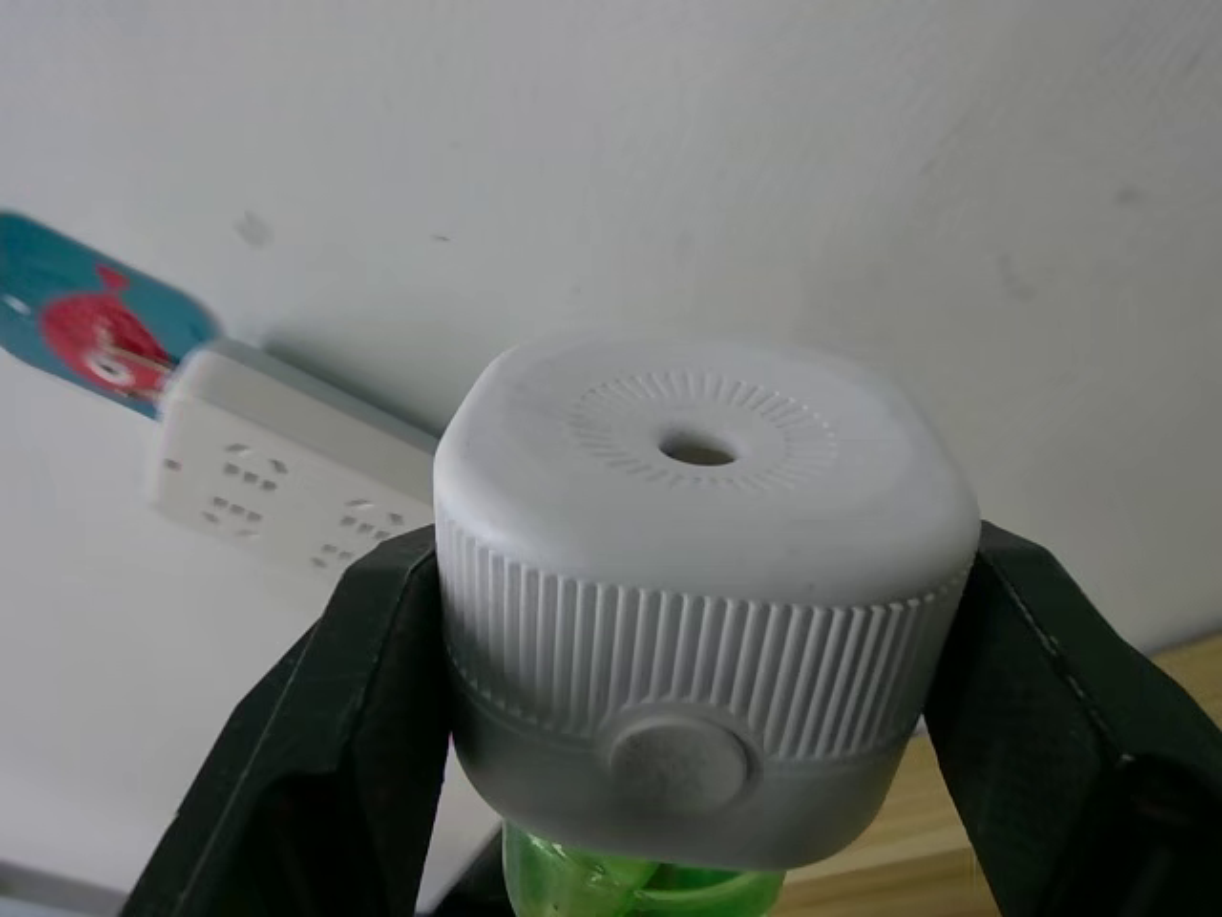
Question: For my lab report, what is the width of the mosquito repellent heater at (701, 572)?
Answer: roughly 5.0 cm

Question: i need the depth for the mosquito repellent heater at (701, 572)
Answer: roughly 6.4 cm

